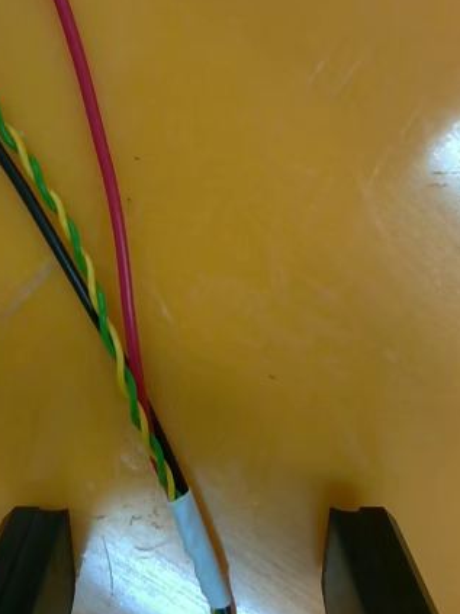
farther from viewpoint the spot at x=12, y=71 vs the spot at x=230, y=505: spot at x=230, y=505
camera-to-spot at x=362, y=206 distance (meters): 0.09
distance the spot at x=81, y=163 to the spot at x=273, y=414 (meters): 0.05
